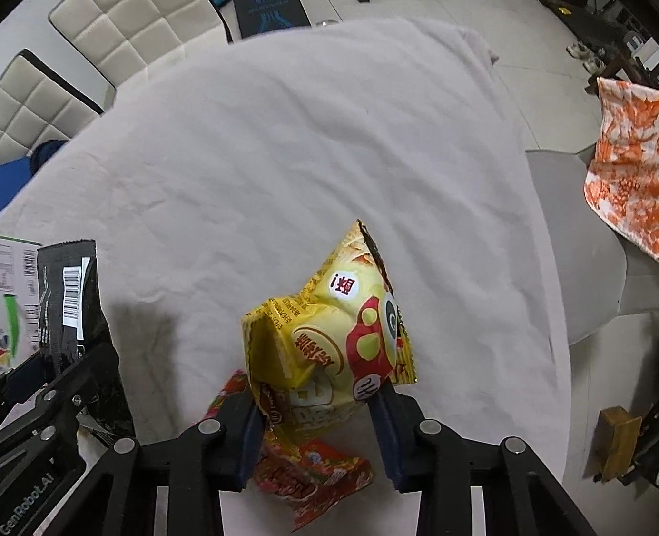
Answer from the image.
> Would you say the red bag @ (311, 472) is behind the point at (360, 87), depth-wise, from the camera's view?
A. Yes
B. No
B
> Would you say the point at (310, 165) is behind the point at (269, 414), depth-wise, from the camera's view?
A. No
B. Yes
B
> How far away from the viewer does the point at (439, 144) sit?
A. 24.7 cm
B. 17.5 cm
B
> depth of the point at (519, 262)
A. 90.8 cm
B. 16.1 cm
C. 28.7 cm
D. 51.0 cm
B
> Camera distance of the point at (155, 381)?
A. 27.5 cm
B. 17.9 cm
B
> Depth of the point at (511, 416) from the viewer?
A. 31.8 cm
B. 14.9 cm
B
